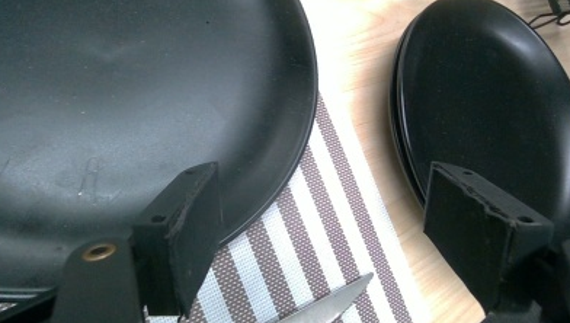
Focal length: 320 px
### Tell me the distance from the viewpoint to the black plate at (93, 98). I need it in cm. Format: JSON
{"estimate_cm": 14.8}

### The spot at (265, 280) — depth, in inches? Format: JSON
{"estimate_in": 6.7}

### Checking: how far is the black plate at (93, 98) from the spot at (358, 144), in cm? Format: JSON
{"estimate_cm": 15.4}

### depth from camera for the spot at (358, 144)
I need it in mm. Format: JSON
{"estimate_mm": 212}

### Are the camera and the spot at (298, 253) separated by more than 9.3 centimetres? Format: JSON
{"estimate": true}

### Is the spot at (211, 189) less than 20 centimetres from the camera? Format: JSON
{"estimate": true}

